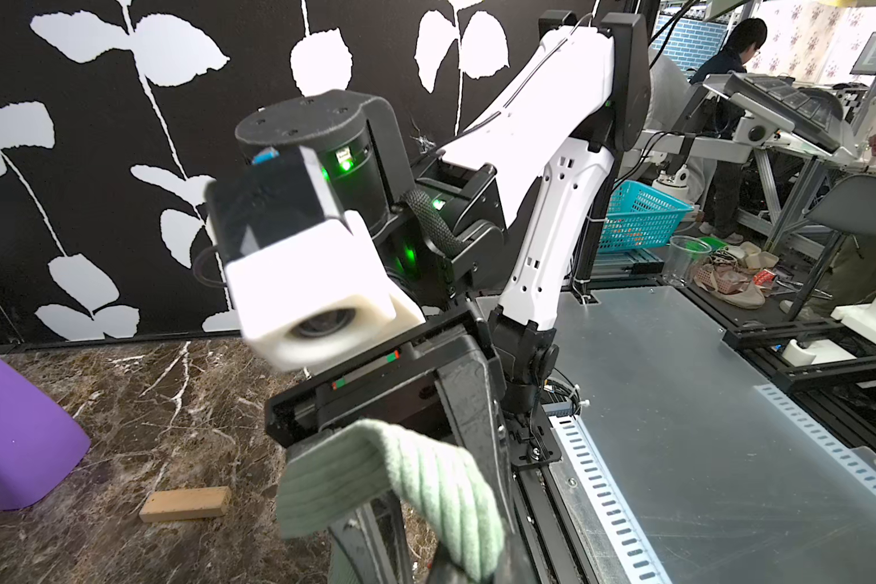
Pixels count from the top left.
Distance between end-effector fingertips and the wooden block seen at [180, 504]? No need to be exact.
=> Roughly 45 cm
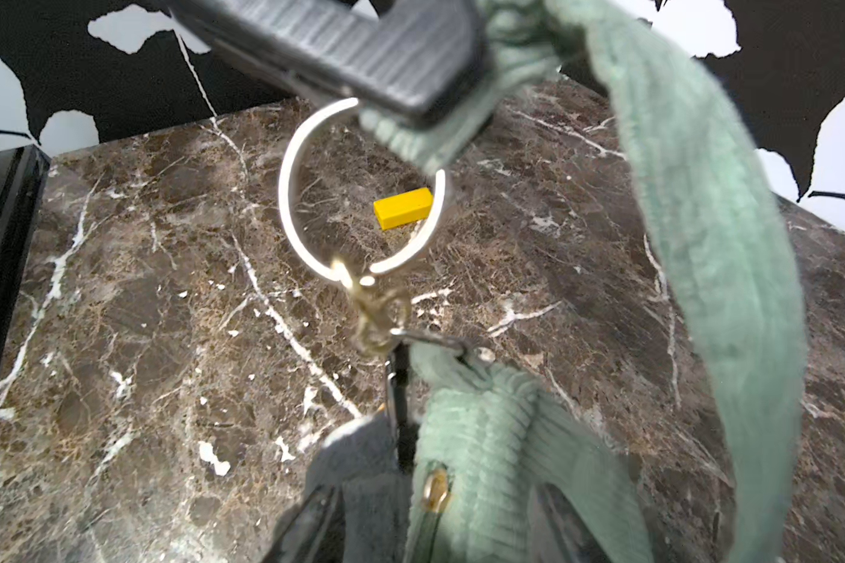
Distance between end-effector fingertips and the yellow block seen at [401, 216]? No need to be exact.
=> Roughly 32 cm
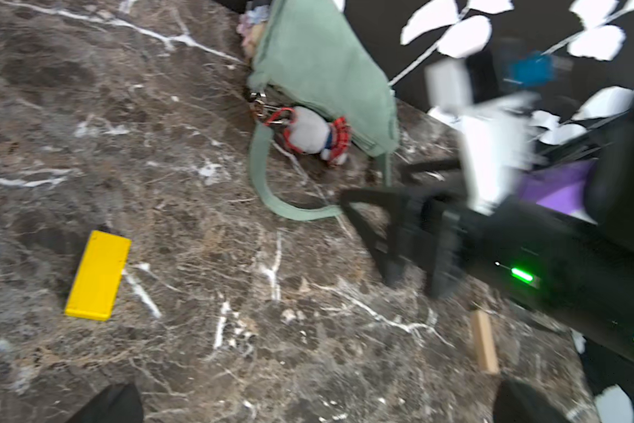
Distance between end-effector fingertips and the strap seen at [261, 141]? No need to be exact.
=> Roughly 37 cm
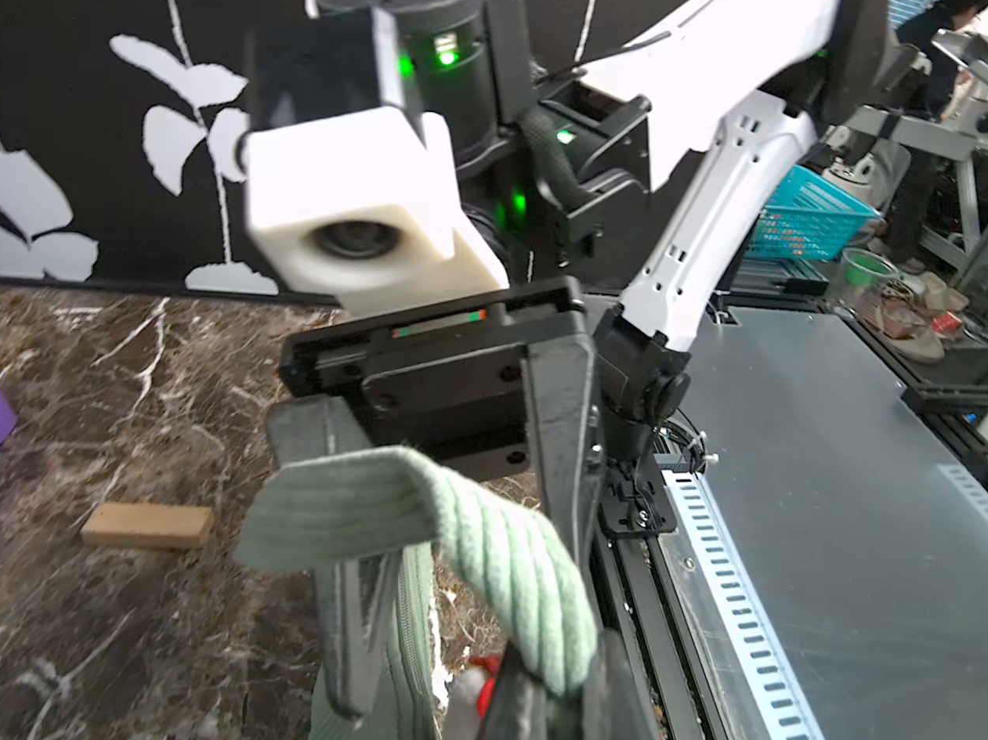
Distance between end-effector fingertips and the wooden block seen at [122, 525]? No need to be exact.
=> Roughly 43 cm
